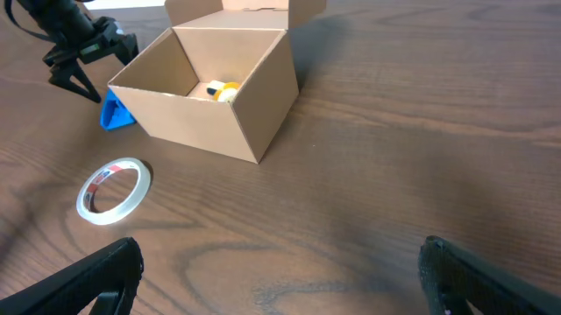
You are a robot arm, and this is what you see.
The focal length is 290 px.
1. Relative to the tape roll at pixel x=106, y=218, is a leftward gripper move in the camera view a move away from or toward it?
toward
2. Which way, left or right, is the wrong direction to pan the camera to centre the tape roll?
right
